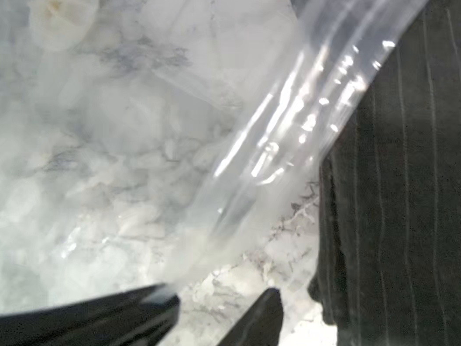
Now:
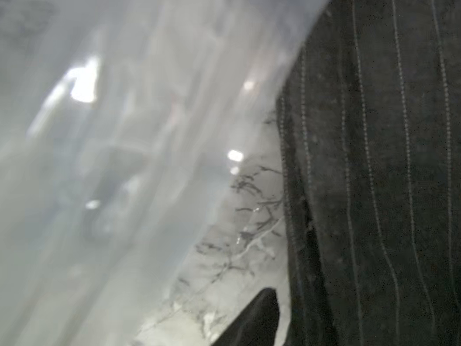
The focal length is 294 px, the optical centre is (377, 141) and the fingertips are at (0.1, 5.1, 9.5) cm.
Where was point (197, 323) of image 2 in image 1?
[258, 270]
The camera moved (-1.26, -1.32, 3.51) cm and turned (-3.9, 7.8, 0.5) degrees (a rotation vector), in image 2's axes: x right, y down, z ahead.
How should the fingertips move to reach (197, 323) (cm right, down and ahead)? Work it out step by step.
In image 1: (258, 270)
Lens distortion: small
Corrected for the turn = (258, 270) rotated by (3.9, -7.8, -0.5) degrees = (214, 256)
Disparity in y = 256 - 323 = -67 px
Pixels from centre = 256 - 141 = 115 px
Depth = (focal length × move down - pixels from centre × move ahead) / disparity = (294 × (-1.32) - 115 × 3.51) / (-67) = (-388.08 - 403.65) / (-67) = -791.73 / (-67) = 11.8 cm
Right of the camera ≈ -7.3 cm
Down from the camera ≈ 6.8 cm
Offset = (right, down, depth) - fingertips = (-7.3, 6.8, 11.8) - (0.1, 5.1, 9.5) = (-7.4, 1.7, 2.3) cm
Is that point where the fingertips would close? no
